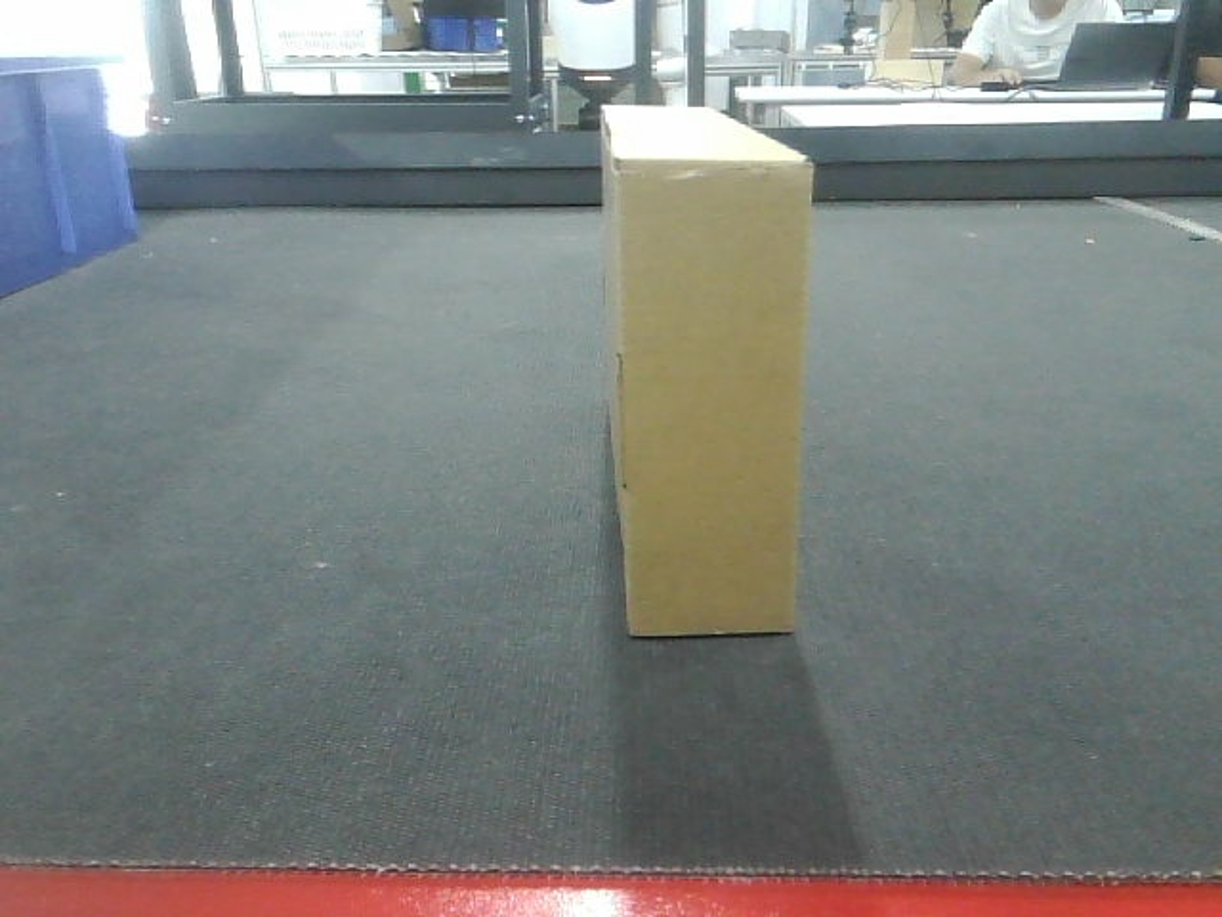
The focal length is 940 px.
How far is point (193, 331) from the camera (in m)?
0.677
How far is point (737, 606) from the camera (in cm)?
30.2
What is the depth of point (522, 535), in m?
0.391
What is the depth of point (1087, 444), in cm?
45.8
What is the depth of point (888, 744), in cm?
26.7
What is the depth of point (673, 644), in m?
0.307
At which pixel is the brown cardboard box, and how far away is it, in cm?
(709, 207), 25.6 cm
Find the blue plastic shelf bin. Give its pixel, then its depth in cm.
(67, 188), 79.9 cm
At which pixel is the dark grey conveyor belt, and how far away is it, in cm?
(312, 543), 38.9 cm
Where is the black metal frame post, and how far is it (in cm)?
(526, 107), 177.4 cm
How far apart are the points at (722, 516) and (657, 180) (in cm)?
10.3
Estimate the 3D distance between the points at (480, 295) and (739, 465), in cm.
50.7
